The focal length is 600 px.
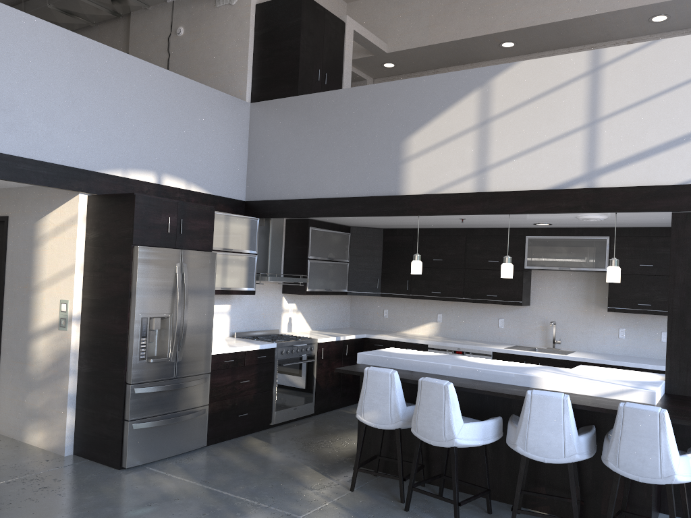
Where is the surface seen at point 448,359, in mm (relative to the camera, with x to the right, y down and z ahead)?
(860, 760, 4999)

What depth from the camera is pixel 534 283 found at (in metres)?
7.21

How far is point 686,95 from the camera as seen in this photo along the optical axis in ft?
14.3

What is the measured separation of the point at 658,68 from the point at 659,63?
0.11ft

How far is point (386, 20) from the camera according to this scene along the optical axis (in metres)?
7.98

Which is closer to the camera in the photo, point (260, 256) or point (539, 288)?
point (260, 256)

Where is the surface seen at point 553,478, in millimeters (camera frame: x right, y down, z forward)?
(1462, 1483, 4217)

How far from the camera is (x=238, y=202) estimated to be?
6.55 metres

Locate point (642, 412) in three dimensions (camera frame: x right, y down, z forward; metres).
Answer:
(1.71, 0.83, 3.44)

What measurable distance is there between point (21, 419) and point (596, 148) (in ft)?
17.7

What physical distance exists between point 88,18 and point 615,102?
6.84 meters

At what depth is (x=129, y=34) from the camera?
7862 millimetres

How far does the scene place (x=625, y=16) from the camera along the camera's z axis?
6.56m

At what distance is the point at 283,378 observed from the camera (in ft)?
20.6

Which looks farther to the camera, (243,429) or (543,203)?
(243,429)

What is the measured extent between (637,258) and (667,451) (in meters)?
3.40

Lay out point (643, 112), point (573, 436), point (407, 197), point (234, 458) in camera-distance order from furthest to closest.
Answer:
1. point (407, 197)
2. point (234, 458)
3. point (643, 112)
4. point (573, 436)

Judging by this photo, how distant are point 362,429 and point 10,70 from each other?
377cm

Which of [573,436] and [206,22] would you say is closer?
[573,436]

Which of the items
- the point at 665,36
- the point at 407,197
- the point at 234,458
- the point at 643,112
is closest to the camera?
the point at 643,112

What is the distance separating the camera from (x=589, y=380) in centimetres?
419

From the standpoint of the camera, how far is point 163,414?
498 centimetres

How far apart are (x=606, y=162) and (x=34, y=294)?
195 inches
